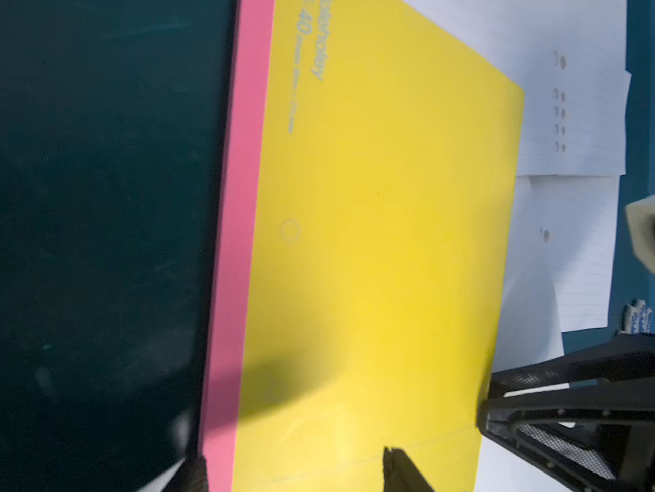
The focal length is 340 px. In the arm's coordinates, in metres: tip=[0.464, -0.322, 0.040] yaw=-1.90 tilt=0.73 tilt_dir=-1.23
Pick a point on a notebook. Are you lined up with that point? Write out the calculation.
Notebook: at (370, 247)
Spot straight below the gripper: (266, 417)
Error right in the picture ≈ 0.044 m
Error up in the picture ≈ 0.050 m
Picture right, in the arm's axes = (cos(yaw), sin(yaw)) = (cos(-1.90), sin(-1.90)) = (-0.323, -0.946)
Picture up, in the arm's axes = (-sin(yaw), cos(yaw)) = (0.946, -0.323)
Move = error right × picture right + error up × picture up = 0.044 × (-0.323, -0.946) + 0.050 × (0.946, -0.323) = (0.033, -0.058) m
Goal = tip + move = (0.464, -0.322) + (0.033, -0.058) = (0.497, -0.380) m
Distance to move = √(0.033² + (-0.058)²) = 0.067 m
Lined up (within 0.02 m)? 0.067 ≥ 0.02, so no
